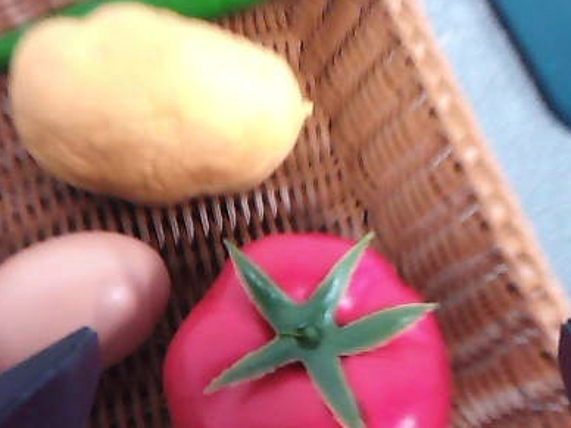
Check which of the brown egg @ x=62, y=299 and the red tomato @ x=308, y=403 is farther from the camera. brown egg
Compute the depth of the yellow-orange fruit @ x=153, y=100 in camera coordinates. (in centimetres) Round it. 21
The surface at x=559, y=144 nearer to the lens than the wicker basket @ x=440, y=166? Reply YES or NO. NO.
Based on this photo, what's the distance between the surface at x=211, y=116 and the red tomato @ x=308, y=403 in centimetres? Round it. 9
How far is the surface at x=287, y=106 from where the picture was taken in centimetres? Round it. 22
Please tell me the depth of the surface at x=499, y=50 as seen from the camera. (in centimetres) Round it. 30
